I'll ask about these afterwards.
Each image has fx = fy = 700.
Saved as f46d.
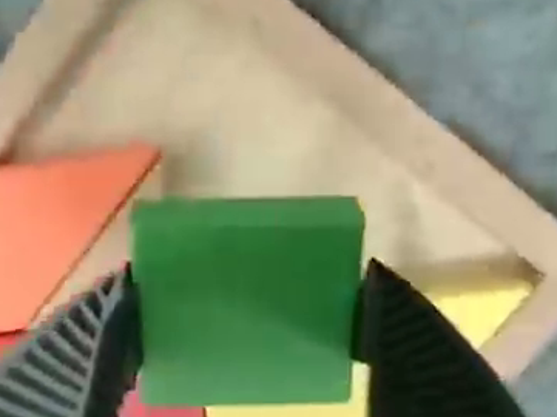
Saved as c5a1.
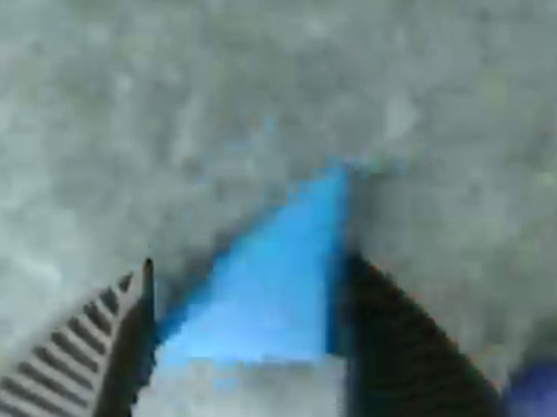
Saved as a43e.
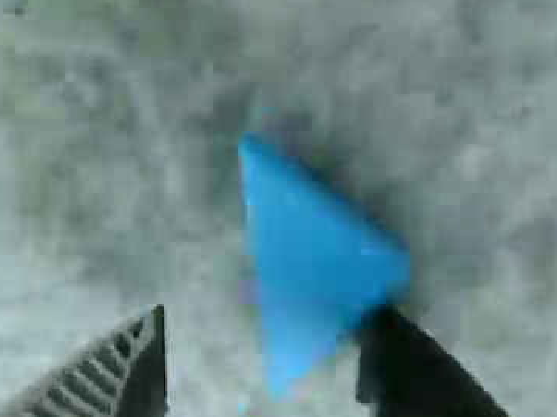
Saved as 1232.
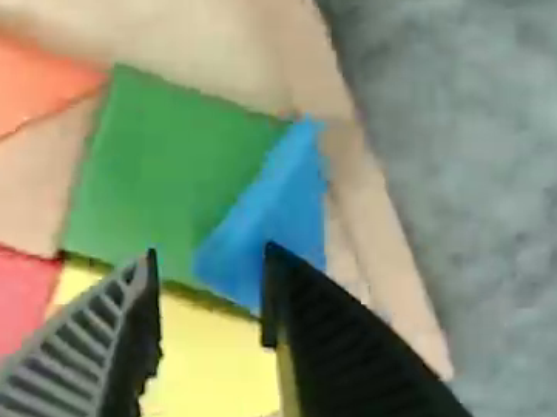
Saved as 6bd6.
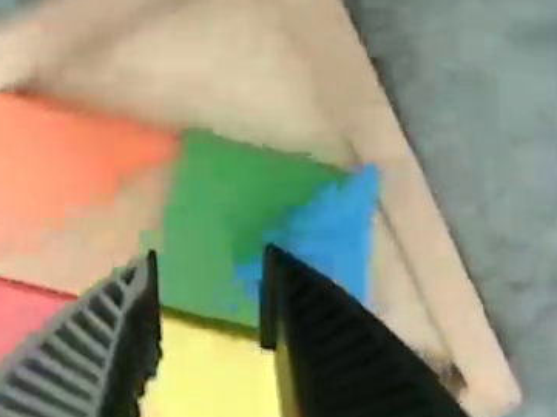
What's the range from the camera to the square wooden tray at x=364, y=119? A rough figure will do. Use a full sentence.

Looking through the camera, the square wooden tray at x=364, y=119 is about 13 cm away.

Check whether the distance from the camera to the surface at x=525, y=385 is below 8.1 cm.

no

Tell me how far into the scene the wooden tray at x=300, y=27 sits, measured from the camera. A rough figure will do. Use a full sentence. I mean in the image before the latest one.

Seen from the camera, the wooden tray at x=300, y=27 lies at a depth of 12 cm.

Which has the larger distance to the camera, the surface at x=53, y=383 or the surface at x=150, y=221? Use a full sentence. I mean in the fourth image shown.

Out of the surface at x=53, y=383 and the surface at x=150, y=221, the one further from the camera is the surface at x=150, y=221.

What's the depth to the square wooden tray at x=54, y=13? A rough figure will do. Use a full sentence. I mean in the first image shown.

Relative to the camera, the square wooden tray at x=54, y=13 sits at a depth of 11 cm.

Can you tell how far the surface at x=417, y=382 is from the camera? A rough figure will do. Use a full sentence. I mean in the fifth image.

The surface at x=417, y=382 is at a depth of 10 cm.

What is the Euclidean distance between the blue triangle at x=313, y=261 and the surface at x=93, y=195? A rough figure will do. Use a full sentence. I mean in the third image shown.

From the blue triangle at x=313, y=261 to the surface at x=93, y=195 it is 4 cm.

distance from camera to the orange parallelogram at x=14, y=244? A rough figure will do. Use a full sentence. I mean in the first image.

The camera depth at the orange parallelogram at x=14, y=244 is 13 cm.

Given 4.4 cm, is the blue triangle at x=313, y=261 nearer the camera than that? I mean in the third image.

no

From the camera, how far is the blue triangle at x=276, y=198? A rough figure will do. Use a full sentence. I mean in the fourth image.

The camera sees the blue triangle at x=276, y=198 at a depth of 13 cm.

